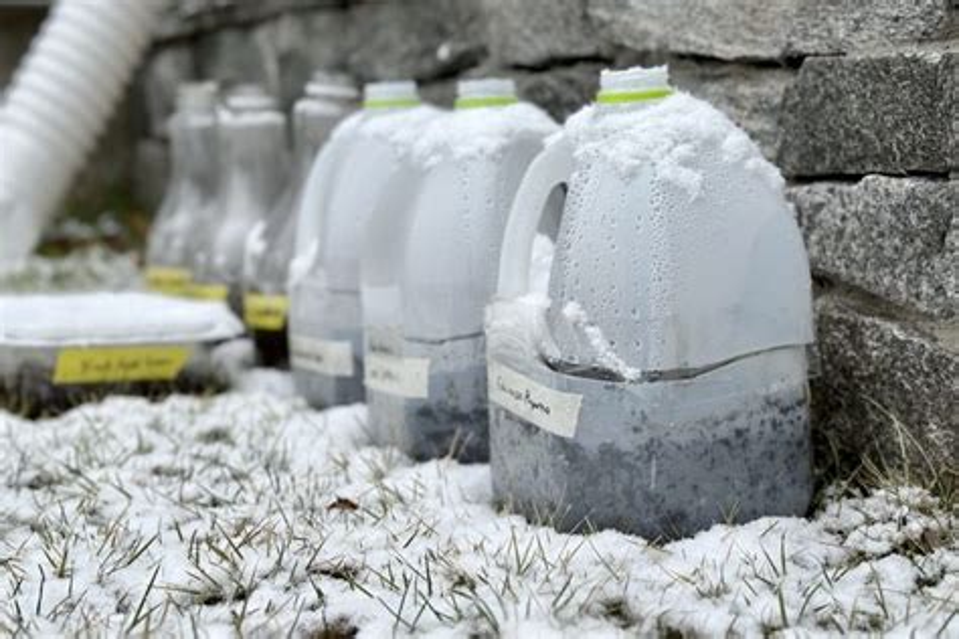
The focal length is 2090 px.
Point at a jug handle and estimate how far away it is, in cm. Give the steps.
Location: (531, 215)
Edge pixels: (502, 298), (561, 136)
Size in pixels = √((561 - 502)² + (298 - 136)²) = 172 px
Physical size ≈ 9.3 cm
Depth = focal length × physical size / size in pixels = 2090 × 9.3 / 172 = 113.0 cm
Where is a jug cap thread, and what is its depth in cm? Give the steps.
Location: (634, 85)
Edge pixels: (599, 89), (668, 81)
Size in pixels = √((668 - 599)² + (89 - 81)²) = 69 px
Physical size ≈ 3.6 cm
Depth = focal length × physical size / size in pixels = 2090 × 3.6 / 69 = 109.0 cm
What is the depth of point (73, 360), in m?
1.43
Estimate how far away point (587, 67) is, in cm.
141.6
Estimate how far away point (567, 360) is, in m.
1.08
